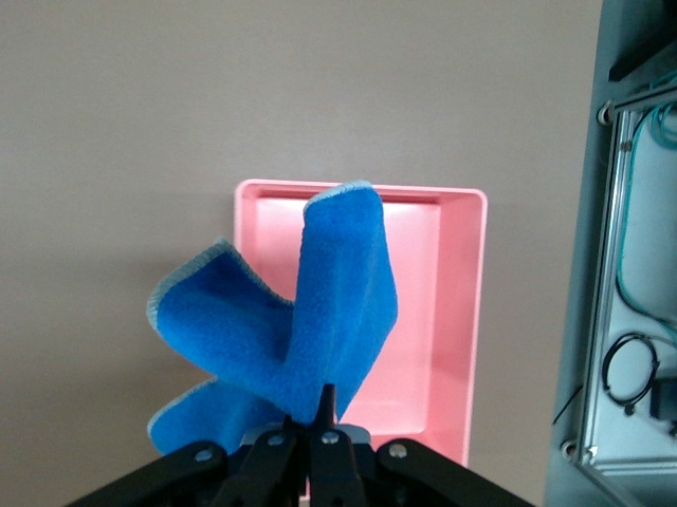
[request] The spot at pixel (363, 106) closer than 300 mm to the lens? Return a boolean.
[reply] False
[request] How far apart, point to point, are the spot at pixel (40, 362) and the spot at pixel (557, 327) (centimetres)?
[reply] 63.9 cm
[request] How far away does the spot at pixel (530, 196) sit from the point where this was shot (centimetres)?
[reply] 51.6 cm
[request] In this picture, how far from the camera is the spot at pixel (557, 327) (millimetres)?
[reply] 544 mm
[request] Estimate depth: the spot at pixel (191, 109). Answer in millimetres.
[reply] 452 mm
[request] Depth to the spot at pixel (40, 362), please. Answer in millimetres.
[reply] 464 mm
